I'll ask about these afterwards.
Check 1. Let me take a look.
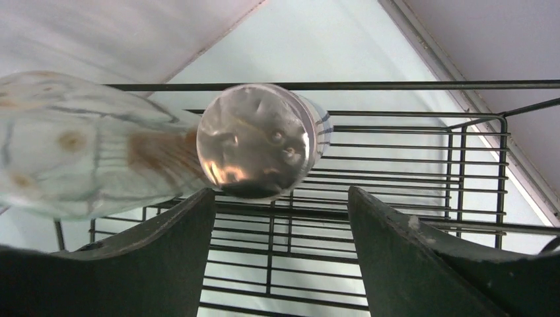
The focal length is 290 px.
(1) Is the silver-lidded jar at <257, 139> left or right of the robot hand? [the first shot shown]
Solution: Left.
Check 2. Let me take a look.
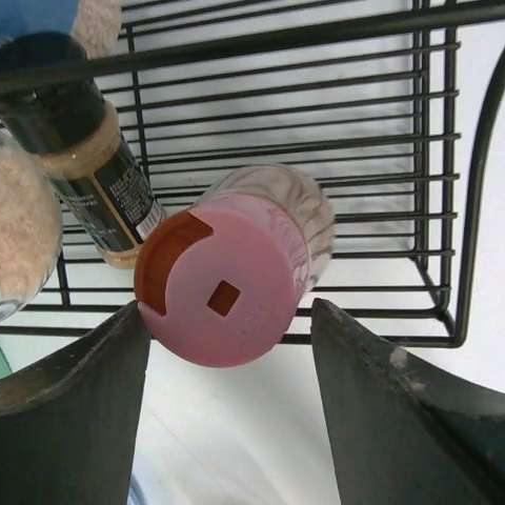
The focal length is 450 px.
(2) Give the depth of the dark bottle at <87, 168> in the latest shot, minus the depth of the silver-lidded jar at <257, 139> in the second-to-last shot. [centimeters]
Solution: 4.8 centimeters.
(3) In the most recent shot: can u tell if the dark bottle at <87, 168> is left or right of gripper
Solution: Left.
